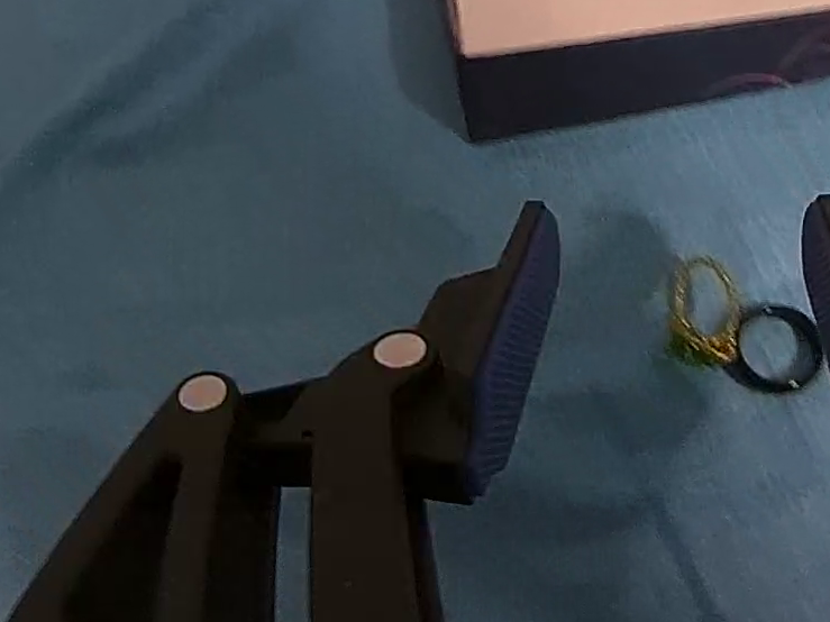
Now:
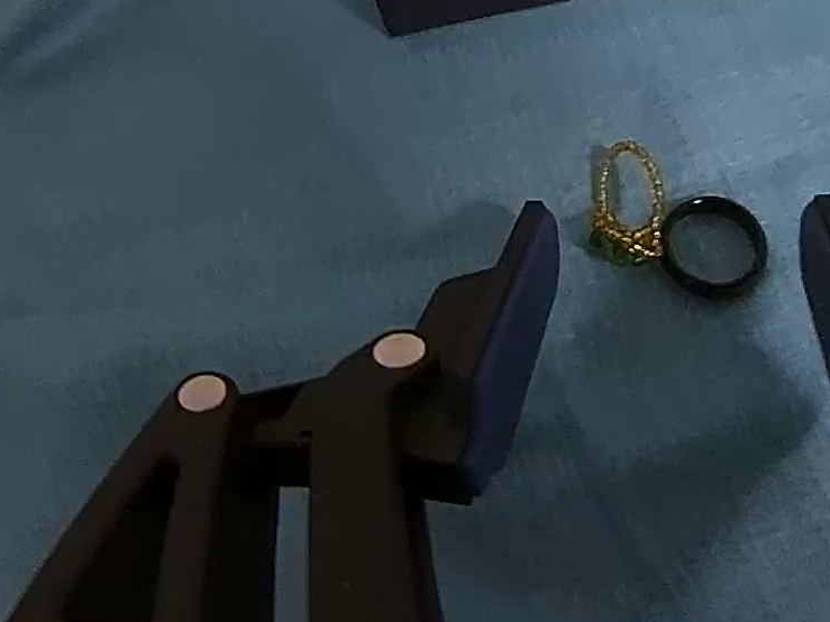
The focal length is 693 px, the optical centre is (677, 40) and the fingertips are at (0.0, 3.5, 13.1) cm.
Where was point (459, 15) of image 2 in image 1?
[538, 125]
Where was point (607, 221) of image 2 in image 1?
[684, 327]
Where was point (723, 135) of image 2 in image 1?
[785, 247]
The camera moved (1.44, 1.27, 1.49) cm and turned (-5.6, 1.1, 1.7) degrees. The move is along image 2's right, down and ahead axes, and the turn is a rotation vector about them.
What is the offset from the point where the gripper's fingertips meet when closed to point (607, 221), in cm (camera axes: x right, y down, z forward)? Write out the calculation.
In image 1: (684, 327)
Lens distortion: noticeable, but triangulation still works here
Corrected for the turn = (684, 327) rotated by (5.6, -1.1, -1.7) degrees = (678, 250)
Parallax in x = 678 - 607 = 71 px
Pixels from centre = 678 - 677 = 1 px
Depth = (focal length · move right - pixels from centre · move ahead) / parallax = (693 · 1.44 - 1 · 1.49) / 71 = (997.92 - 1.49) / 71 = 996.43 / 71 = 14.0 cm
Right of the camera ≈ -1.5 cm
Down from the camera ≈ 3.8 cm
From the fingertips = (right, down, depth) - fingertips = (-1.5, 3.8, 14.0) - (0.0, 3.5, 13.1) = (-1.5, 0.3, 0.9) cm
Between the fingers? maybe
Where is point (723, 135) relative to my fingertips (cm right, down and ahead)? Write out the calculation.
In image 1: (785, 247)
Lens distortion: too large to triangulate
Depth by eye ≈ 15.4 cm
Right of the camera = (x - centre x) · depth / focal length = (723 - 677) · 15.4 / 693 = 1.0 cm
Down from the camera = (y - centre y) · depth / focal length = (135 - 40) · 15.4 / 693 = 2.1 cm
From the fingertips = (right, down, depth) - fingertips = (1.0, 2.1, 15.4) - (0.0, 3.5, 13.1) = (1.0, -1.4, 2.3) cm
Between the fingers? no
